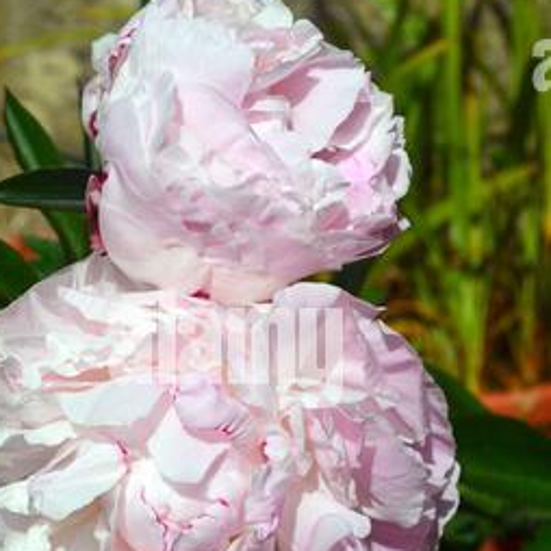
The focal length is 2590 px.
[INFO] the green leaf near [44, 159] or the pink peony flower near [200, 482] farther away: green leaf
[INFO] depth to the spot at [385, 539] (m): 0.753
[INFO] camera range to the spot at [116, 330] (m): 0.731
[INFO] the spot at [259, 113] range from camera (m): 0.740
